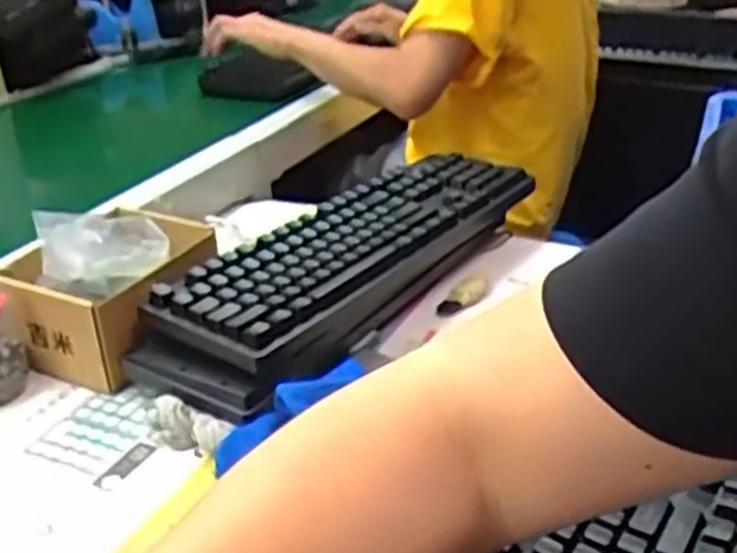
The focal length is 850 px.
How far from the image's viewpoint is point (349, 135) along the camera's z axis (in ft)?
4.117

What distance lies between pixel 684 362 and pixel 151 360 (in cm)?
46.3

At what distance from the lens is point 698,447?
0.961 feet

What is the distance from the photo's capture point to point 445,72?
3.392 feet

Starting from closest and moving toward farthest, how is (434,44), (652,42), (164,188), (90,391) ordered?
(90,391)
(164,188)
(434,44)
(652,42)

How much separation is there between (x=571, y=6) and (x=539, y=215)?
284 millimetres

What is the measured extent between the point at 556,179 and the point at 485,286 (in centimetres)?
45.1

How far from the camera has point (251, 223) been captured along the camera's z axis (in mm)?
1006

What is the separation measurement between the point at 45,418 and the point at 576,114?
853 millimetres

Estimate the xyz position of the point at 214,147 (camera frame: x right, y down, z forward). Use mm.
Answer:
(-175, -146, 960)

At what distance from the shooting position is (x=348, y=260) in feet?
2.398

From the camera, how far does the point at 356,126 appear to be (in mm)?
1256

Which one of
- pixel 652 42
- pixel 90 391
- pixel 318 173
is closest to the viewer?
pixel 90 391

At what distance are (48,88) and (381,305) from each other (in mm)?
724

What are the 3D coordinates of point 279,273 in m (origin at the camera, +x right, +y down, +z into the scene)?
(-0.074, -0.002, 0.702)

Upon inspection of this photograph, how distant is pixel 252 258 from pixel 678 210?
47.7 cm

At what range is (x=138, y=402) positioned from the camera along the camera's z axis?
0.677 metres

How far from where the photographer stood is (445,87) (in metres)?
1.042

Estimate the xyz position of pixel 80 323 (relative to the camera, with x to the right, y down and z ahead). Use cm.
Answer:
(-22.5, 3.7, 66.0)

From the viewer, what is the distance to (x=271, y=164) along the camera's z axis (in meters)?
1.076

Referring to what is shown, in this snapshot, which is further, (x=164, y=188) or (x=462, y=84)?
(x=462, y=84)

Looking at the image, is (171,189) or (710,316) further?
(171,189)

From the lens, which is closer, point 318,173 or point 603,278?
point 603,278
